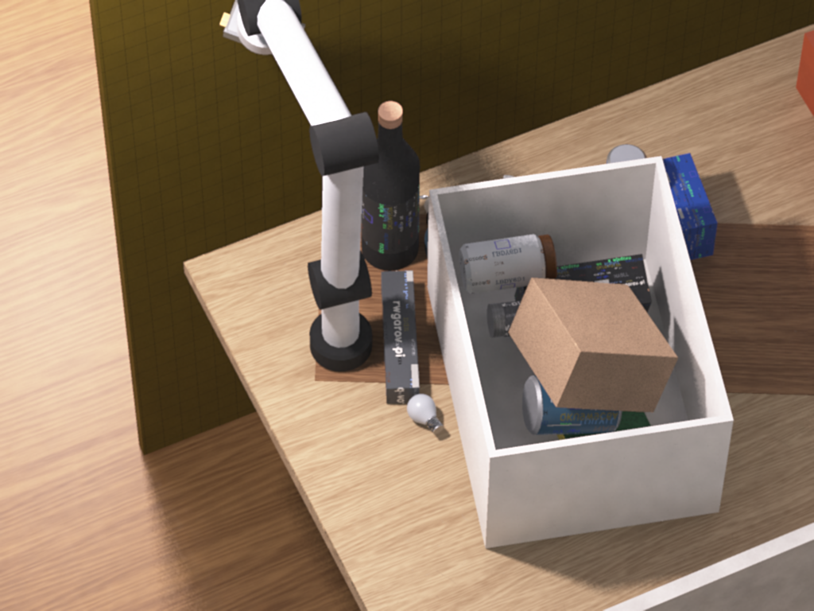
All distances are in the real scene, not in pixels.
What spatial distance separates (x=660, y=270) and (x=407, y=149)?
369mm

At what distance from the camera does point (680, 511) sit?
14.399 ft

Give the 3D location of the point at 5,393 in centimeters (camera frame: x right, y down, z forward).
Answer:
(-63.2, 13.8, 549.6)

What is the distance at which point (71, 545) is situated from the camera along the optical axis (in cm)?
534.5

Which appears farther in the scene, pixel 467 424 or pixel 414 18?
pixel 414 18

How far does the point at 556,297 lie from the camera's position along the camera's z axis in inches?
169.72

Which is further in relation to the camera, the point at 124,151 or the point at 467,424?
the point at 124,151

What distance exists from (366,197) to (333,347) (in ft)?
0.65

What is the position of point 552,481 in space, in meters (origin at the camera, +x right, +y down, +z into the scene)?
(0.178, 0.215, 4.269)

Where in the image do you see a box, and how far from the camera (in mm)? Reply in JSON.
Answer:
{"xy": [592, 345], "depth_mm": 4242}

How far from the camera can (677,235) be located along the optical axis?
4.37 m

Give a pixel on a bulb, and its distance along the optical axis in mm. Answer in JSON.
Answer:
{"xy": [424, 412], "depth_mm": 4452}

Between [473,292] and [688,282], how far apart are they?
277 millimetres

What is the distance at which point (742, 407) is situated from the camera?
4495 mm

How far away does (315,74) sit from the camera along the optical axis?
4.19 m

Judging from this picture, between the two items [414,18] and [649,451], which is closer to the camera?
[649,451]

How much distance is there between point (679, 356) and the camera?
14.680 ft

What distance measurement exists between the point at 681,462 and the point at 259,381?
582mm

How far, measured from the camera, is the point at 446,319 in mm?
4433
